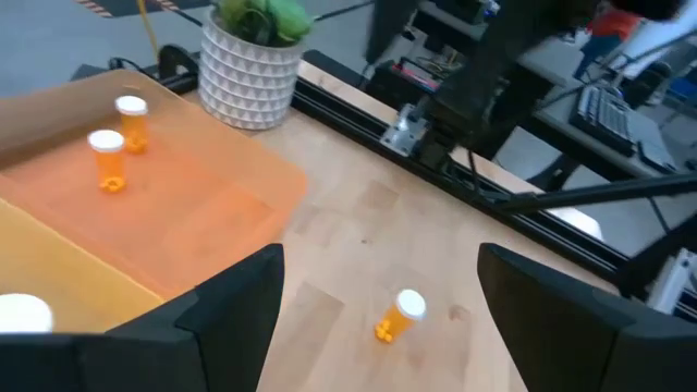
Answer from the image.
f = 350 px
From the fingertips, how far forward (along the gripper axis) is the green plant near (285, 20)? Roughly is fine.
39 cm
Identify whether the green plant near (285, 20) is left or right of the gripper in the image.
left
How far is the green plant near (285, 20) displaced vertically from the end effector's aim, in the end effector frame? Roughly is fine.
12 cm up
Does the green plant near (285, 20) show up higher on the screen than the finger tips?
yes
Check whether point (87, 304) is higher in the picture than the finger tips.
no
